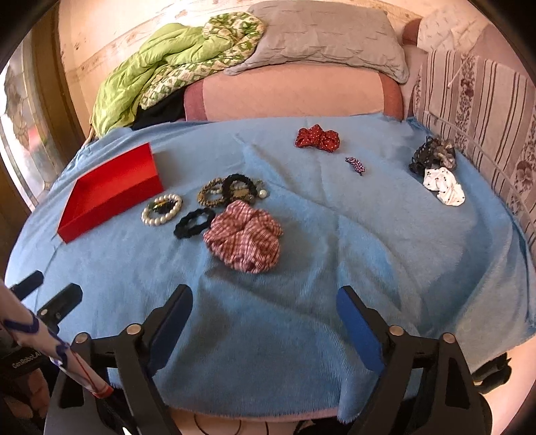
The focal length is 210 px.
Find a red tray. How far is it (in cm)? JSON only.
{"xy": [127, 180], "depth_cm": 38.0}
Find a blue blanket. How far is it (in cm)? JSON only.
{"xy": [265, 345], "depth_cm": 15.0}
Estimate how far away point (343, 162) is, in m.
0.344
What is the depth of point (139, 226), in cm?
27.1
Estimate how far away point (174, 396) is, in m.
0.121
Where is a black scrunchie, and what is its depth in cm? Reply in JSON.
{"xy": [181, 231], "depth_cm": 24.1}
